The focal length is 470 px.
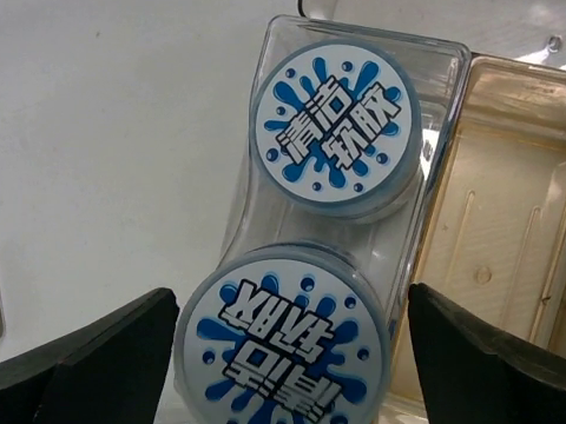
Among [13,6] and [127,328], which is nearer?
[127,328]

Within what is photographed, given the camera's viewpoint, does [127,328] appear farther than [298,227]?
No

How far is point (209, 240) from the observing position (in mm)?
257

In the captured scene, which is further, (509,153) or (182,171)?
(182,171)

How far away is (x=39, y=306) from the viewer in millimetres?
276

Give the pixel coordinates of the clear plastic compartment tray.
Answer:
(447, 55)

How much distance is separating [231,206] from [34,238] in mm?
122

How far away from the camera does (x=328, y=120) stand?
6.73 inches

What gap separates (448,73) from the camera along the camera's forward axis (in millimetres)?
168

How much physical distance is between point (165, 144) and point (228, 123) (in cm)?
3.8

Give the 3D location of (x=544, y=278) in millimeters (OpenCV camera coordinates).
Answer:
(128, 33, 220)

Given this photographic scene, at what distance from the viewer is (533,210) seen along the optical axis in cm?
22.3

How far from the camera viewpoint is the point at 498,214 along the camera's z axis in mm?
226

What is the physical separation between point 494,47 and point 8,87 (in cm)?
27.6

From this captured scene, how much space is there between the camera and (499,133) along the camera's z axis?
228 millimetres

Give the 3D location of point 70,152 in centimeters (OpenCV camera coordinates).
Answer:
(-12.3, -3.4, 27.8)

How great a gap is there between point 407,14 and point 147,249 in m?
0.187

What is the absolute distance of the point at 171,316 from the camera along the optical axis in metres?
0.144

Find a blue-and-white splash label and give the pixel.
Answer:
(280,350)
